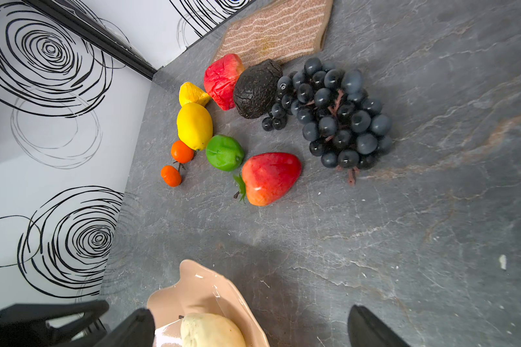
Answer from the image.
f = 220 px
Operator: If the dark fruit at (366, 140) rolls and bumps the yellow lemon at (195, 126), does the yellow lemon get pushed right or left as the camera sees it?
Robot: Left.
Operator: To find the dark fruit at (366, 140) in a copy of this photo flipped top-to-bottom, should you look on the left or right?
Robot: Right.
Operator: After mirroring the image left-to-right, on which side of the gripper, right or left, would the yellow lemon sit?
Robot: Right.
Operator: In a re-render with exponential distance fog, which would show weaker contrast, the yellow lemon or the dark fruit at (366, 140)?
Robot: The yellow lemon.
